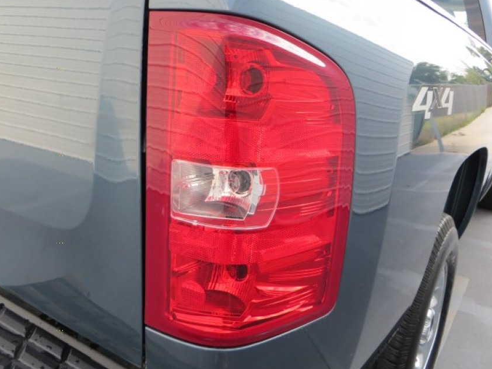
From where the camera sits, does the rear window glass at [456, 2] lie nearer than the 4x4 badge at [433, 99]? (yes/no)
No
In this picture, how far from the camera is the surface at [242, 175]? Roughly is fine.
1.9 m
depth from camera for the surface at [320, 280]
Roughly is fine.
2.1 m
I'd like the distance from the camera to the surface at [367, 176]. Roughly is fine.
2.1 m
